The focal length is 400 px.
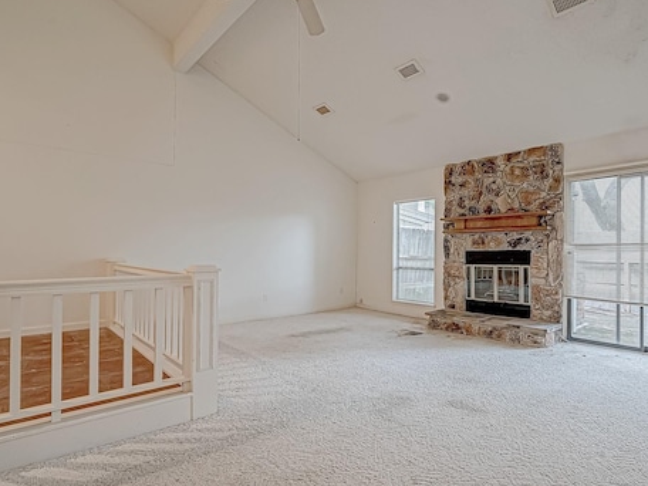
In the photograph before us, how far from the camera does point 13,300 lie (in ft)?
7.28

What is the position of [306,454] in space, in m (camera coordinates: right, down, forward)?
(-0.09, 1.17, 2.26)

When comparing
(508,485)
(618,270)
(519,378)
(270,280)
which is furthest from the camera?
(270,280)

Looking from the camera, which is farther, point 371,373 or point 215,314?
point 371,373

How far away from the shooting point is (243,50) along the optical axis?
511 cm

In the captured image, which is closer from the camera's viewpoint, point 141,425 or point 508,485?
point 508,485

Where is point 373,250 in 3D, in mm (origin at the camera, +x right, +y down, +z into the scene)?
(906, 135, 7147)

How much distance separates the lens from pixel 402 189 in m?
6.63

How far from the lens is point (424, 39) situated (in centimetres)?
393

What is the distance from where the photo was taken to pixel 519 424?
100 inches

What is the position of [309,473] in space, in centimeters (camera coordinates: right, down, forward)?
(-7, 117, 206)

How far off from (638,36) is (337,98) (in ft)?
11.0

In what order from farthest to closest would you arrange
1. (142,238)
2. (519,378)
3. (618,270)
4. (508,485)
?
(142,238) > (618,270) > (519,378) > (508,485)

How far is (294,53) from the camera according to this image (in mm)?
4825

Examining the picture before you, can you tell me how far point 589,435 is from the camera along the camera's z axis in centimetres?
238

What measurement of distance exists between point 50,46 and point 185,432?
4627 mm

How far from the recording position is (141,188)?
526cm

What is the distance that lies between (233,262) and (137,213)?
147 centimetres

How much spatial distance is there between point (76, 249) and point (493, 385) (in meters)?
4.73

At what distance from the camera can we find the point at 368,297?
7.23m

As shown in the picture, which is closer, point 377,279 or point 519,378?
point 519,378

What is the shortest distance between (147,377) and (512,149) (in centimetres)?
486

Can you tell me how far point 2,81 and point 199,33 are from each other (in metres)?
2.15
